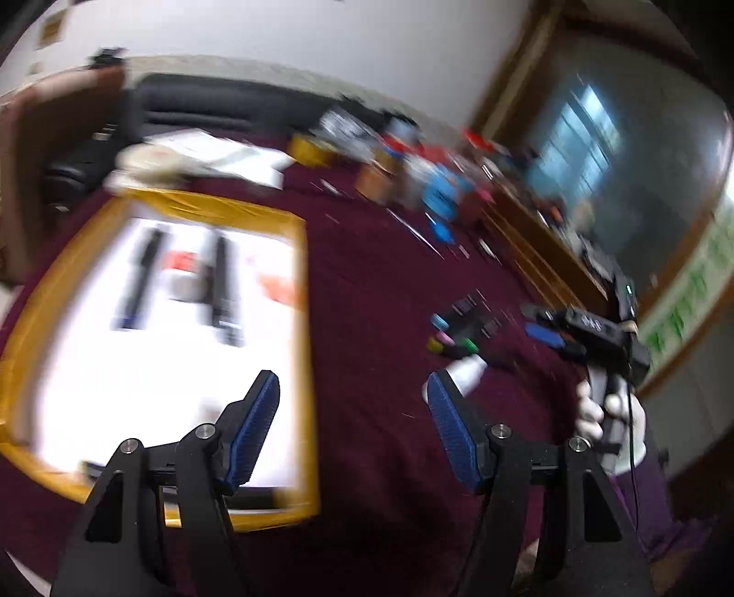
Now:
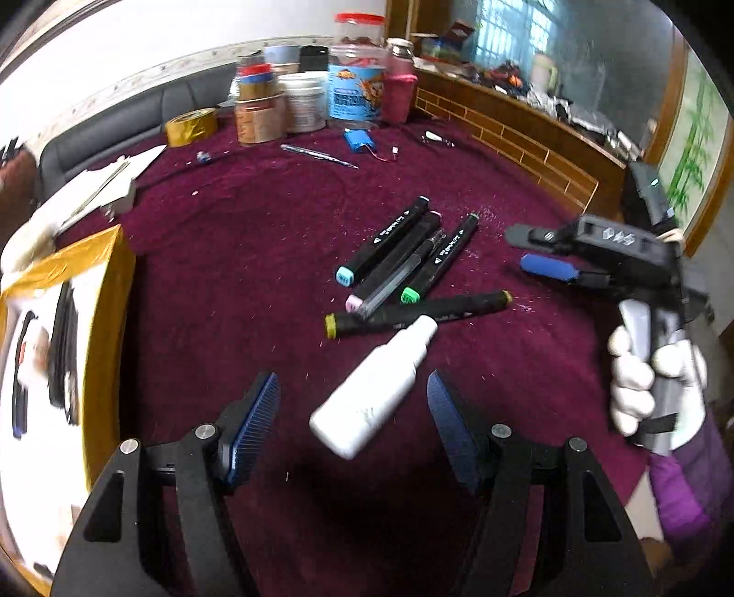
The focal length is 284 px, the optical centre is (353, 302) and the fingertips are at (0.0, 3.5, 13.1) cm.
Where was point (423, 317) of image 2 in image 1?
[478, 357]
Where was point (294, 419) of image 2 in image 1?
[413, 386]
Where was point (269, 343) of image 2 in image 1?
[395, 341]
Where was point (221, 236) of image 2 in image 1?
[357, 261]
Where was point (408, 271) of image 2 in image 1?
[471, 330]
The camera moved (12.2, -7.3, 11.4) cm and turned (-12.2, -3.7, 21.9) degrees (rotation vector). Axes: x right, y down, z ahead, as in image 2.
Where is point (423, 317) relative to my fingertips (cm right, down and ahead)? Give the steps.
Match in image 1: (478, 357)
Lens distortion: too large to triangulate
Depth ~ 18.9 cm
Right of the camera = (x - centre x) * depth / focal length = (423 - 353) * 18.9 / 284 = 4.7 cm
Down from the camera = (y - centre y) * depth / focal length = (317 - 302) * 18.9 / 284 = 1.0 cm
Offset = (right, down, depth) - fingertips = (4.7, 1.0, 18.9) - (0.0, 3.5, 13.1) = (4.7, -2.5, 5.8) cm
Between the fingers? no
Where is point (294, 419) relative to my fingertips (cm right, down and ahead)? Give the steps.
Match in image 1: (413, 386)
Lens distortion: too large to triangulate
Depth ~ 15.4 cm
Right of the camera ~ -3.4 cm
Down from the camera ~ 6.8 cm
Offset = (right, down, depth) - fingertips = (-3.4, 6.8, 15.4) - (0.0, 3.5, 13.1) = (-3.4, 3.3, 2.3) cm
Between the fingers? no
